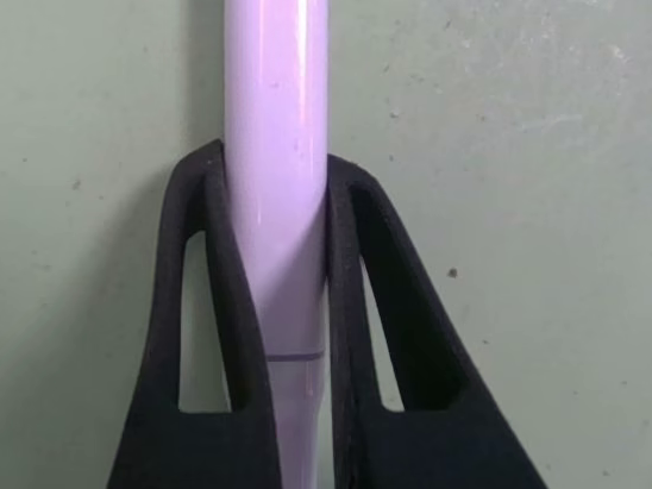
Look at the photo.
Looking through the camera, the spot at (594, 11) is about 0.13 meters away.
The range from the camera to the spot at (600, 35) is 0.13 meters.
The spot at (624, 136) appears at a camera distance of 0.13 meters.
